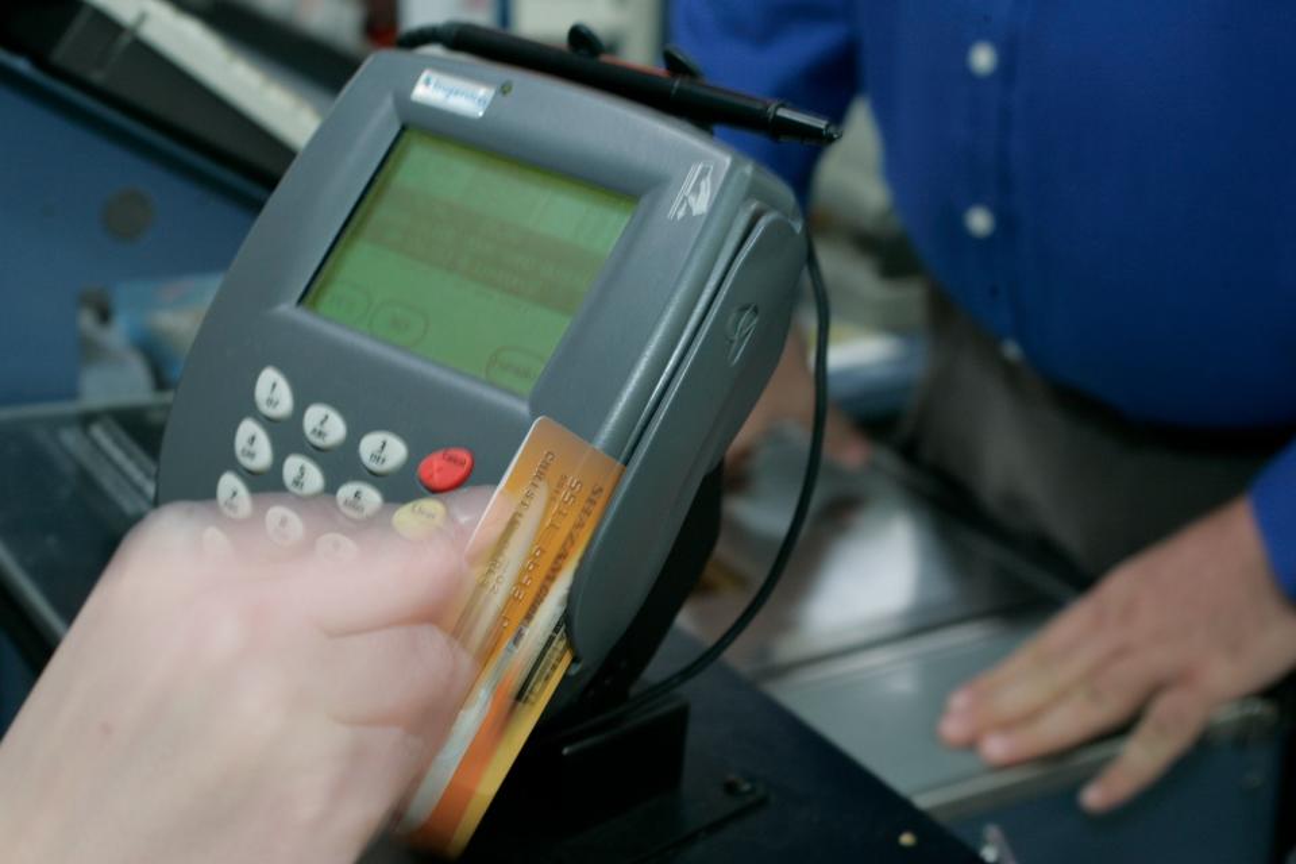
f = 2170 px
What distance is there between the card reader terminal at [493, 311] and the gold credit card at [513, 624] (inches)? Return JSON.
Answer: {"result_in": 3.1}
What's the range from the camera to the card reader magnetic stripe slot at [679, 432] (inches)? Return JSON.
Answer: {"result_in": 17.9}
the stylus pen at [635, 83] further than 9 inches from cam
Return JSON.
Answer: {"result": true}
How much is the distance from the green lcd display at [470, 259] to the card reader magnetic stripe slot at [679, 432] (inches)? Return JSON.
Answer: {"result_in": 2.8}
Is the gold credit card at [513, 624] nearer to the point the photo was taken from than pixel [1227, 56]? Return JSON.
Answer: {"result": true}
I'd like the distance from the camera to the card reader terminal at [493, 311]. In inches, please. Return JSON.
Answer: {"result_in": 19.0}
